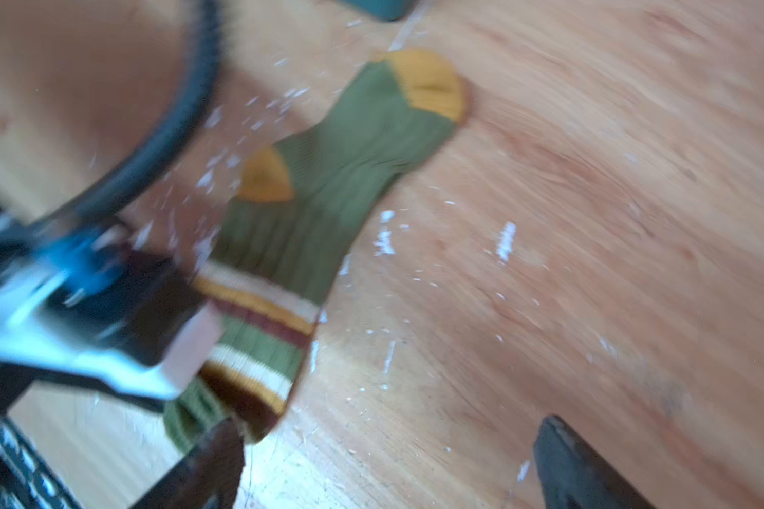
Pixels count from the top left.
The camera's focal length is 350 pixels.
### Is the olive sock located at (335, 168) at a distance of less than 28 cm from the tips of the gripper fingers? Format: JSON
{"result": true}

